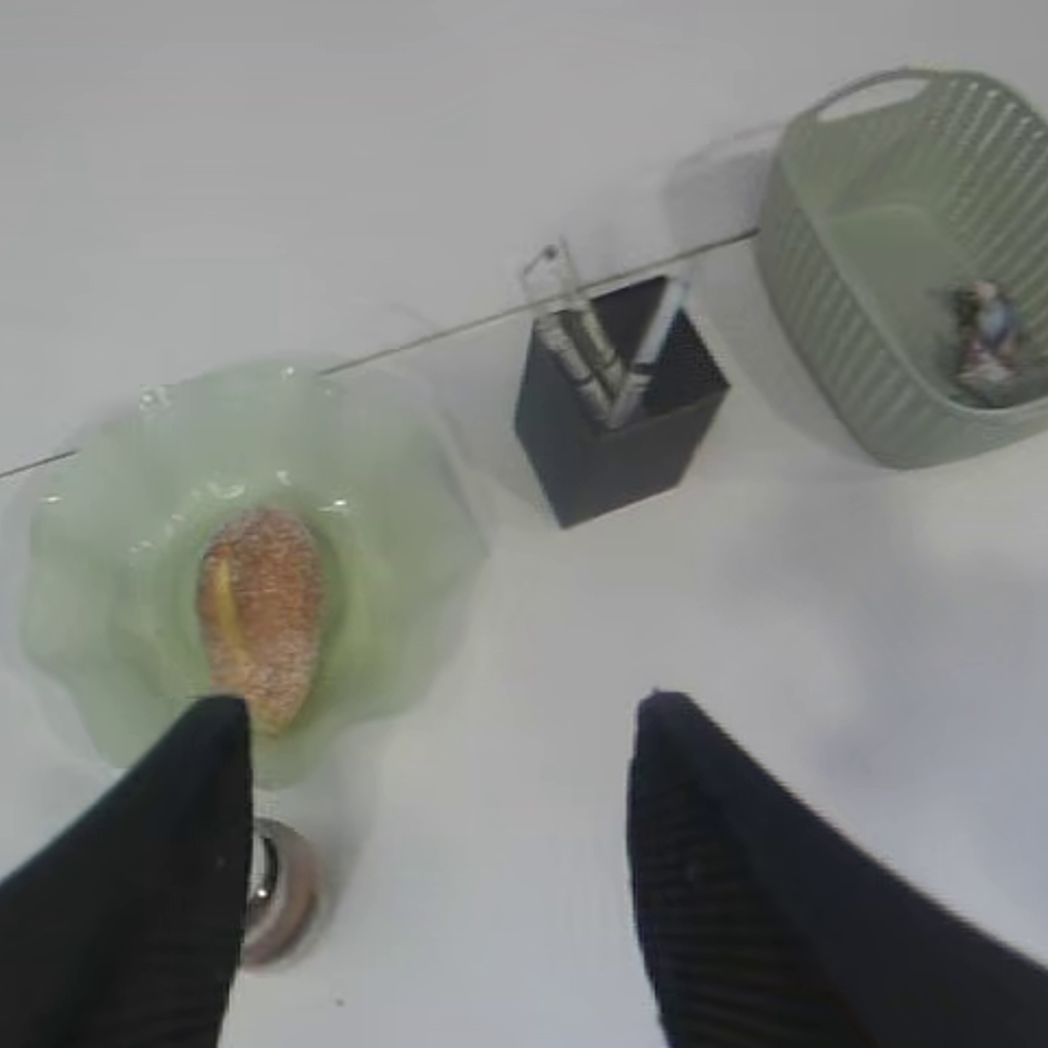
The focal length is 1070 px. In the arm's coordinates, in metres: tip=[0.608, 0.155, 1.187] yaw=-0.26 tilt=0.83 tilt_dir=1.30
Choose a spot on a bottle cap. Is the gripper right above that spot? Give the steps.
Bottle cap: pixel (282, 891)
Where the gripper would land: (411, 962)
Gap right in the image: about -0.048 m
Gap up in the image: about 0.017 m
Image right, in the arm's axes = (cos(yaw), sin(yaw)) = (cos(-0.26), sin(-0.26)) = (0.966, -0.257)
Image up, in the arm's axes = (-sin(yaw), cos(yaw)) = (0.257, 0.966)
Move = gap right * image right + gap up * image up = -0.048 * (0.966, -0.257) + 0.017 * (0.257, 0.966) = (-0.042, 0.029) m
Target = tip + move = (0.608, 0.155) + (-0.042, 0.029) = (0.566, 0.184) m
Length of the move = sqrt((-0.042)^2 + 0.029^2) = 0.051 m
Lined up (within 0.02 m)? 0.051 >= 0.02, so no
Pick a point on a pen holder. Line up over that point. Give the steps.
Pen holder: pixel (616, 426)
Where the gripper would land: (411, 962)
Gap right in the image: about 0.102 m
Gap up in the image: about 0.248 m
Image right, in the arm's axes = (cos(yaw), sin(yaw)) = (cos(-0.26), sin(-0.26)) = (0.966, -0.257)
Image up, in the arm's axes = (-sin(yaw), cos(yaw)) = (0.257, 0.966)
Move = gap right * image right + gap up * image up = 0.102 * (0.966, -0.257) + 0.248 * (0.257, 0.966) = (0.162, 0.213) m
Target = tip + move = (0.608, 0.155) + (0.162, 0.213) = (0.770, 0.368) m
Length of the move = sqrt(0.162^2 + 0.213^2) = 0.268 m
Already lined up (within 0.02 m)? 0.268 >= 0.02, so no
